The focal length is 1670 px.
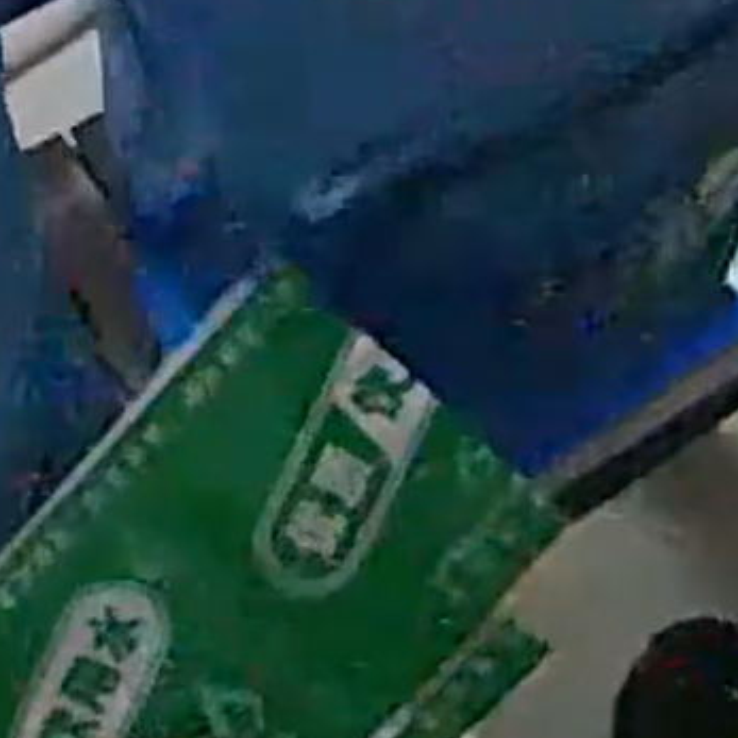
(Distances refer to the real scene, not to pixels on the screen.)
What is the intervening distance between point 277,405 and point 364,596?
0.132 ft

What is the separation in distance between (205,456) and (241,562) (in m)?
0.021

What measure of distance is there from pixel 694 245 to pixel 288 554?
0.905 ft

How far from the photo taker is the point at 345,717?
0.321 meters

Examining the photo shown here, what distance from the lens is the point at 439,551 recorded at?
0.316 meters

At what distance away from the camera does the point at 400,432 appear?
0.314 m

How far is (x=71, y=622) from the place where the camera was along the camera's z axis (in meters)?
0.317

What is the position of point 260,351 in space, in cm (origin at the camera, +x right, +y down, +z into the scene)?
(-2.0, -0.3, 31.3)

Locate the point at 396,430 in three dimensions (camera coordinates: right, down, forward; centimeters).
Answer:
(0.5, 1.2, 31.4)

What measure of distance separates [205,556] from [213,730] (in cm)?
3.3

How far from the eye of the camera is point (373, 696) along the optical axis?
0.320m

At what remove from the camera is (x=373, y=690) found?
32.0 cm

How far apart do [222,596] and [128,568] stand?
1.8 cm

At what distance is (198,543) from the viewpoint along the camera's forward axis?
0.316 metres

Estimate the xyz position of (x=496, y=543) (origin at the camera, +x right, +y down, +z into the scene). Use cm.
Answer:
(2.4, 3.3, 31.4)

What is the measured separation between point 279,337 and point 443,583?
0.183ft

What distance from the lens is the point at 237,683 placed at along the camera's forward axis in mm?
319

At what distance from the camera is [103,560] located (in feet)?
1.035
